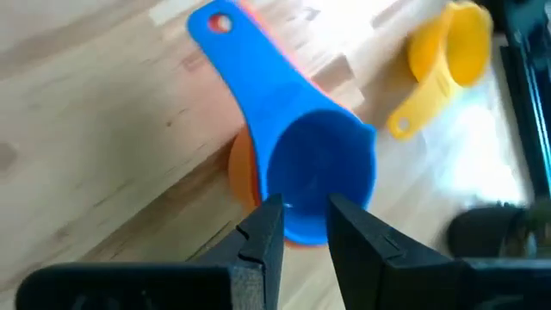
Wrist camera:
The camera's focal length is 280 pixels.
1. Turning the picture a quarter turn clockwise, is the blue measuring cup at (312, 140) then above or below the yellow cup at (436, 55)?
above
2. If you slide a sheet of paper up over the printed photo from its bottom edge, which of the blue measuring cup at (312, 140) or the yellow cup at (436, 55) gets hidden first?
the blue measuring cup
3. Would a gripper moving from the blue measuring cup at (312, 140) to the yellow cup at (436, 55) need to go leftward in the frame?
no
